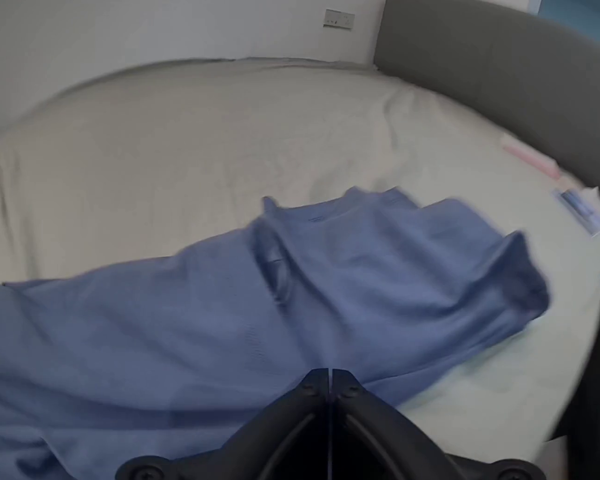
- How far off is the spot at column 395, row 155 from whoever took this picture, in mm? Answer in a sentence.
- Measured from the camera, the spot at column 395, row 155 is 357 millimetres away.
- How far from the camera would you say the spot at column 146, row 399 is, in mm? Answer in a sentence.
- The range from the camera to the spot at column 146, row 399 is 111 millimetres.
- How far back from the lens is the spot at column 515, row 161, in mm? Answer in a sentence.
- In this image, the depth of the spot at column 515, row 161 is roughly 488 millimetres.
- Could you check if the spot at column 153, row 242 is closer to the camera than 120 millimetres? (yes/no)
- No.
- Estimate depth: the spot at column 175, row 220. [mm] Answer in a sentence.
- As far as I can tell, the spot at column 175, row 220 is 218 millimetres from the camera.
